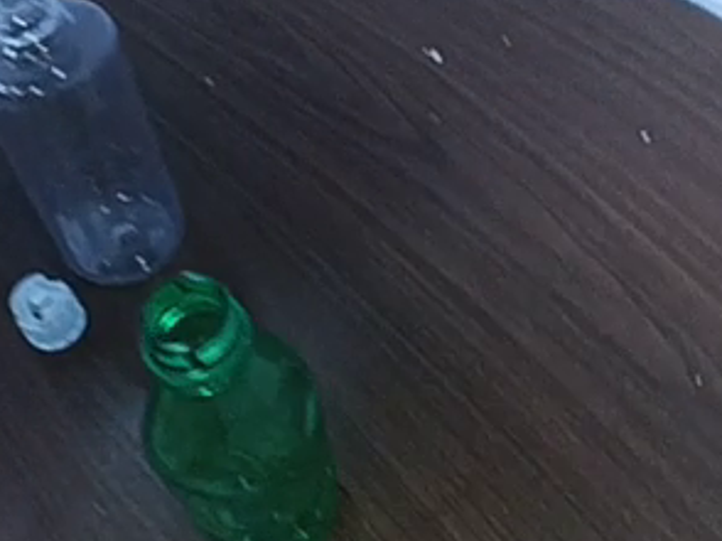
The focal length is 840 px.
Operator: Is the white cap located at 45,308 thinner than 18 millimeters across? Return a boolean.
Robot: False
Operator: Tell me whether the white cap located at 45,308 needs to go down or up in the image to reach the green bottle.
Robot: down
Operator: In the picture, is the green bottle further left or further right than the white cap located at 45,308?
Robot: right
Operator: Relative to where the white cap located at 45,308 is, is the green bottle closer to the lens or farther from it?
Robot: closer
